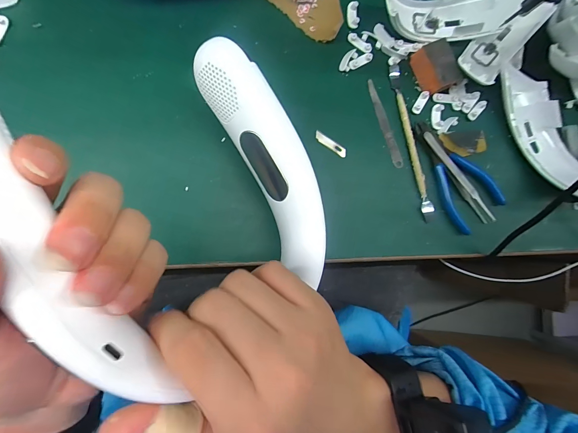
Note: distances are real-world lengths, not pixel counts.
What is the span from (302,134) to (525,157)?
232 mm

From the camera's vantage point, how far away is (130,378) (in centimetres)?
12.8

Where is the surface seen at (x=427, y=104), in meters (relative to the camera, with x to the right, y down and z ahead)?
(0.146, -0.118, 0.322)

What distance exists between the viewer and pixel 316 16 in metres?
0.311

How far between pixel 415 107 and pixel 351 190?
11.2 centimetres

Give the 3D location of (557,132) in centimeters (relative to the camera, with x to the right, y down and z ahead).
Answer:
(29.6, -9.3, 33.6)

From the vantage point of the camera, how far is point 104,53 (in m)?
0.278

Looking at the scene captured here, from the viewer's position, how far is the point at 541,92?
0.322m

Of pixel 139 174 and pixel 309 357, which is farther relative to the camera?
pixel 139 174

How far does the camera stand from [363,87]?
31.6 cm

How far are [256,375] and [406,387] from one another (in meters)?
0.131

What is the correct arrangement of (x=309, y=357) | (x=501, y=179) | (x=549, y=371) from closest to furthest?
(x=309, y=357) → (x=501, y=179) → (x=549, y=371)

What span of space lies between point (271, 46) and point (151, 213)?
0.660ft

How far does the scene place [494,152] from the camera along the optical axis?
1.060 ft

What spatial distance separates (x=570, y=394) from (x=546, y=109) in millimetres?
615

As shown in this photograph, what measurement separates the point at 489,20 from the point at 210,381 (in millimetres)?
409

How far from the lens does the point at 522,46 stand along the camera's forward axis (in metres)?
0.322

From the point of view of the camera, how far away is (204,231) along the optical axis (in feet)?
0.938

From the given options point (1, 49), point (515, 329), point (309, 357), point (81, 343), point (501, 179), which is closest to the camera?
point (81, 343)

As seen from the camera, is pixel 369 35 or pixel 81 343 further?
pixel 369 35

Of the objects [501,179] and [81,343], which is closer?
[81,343]

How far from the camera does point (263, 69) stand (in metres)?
0.302

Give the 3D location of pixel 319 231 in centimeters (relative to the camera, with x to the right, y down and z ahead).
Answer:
(2.4, 1.2, 24.2)
